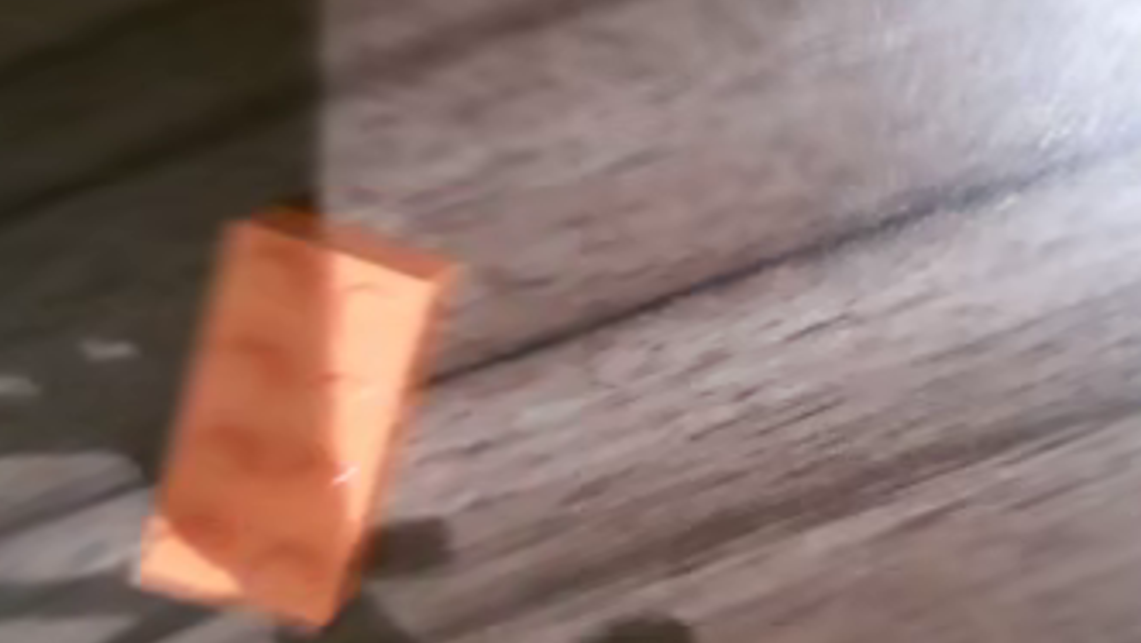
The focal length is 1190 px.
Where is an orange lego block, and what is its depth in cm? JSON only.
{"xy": [314, 342], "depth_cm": 10.1}
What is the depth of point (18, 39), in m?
0.104
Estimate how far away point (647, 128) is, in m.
0.106
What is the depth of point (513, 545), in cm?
11.7
